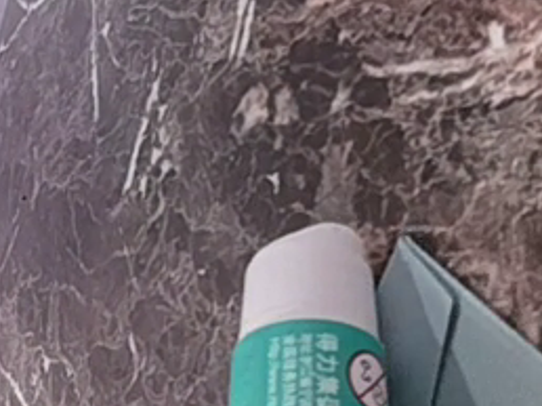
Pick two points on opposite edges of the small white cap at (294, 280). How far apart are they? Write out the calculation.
Physical span ≈ 2.0 cm
Opposite edges: (246, 280), (372, 280)
Span in pixels = 372 - 246 = 126 px
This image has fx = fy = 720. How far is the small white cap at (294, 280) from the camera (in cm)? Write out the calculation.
Distance = focal length · physical span / span in pixels = 720 · 2.0 / 126 = 11.4 cm
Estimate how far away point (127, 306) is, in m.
0.21
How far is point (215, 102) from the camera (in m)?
0.19
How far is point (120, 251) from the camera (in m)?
0.22
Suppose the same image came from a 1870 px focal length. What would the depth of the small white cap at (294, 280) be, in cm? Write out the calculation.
Distance = focal length · physical span / span in pixels = 1870 · 2.0 / 126 = 29.7 cm
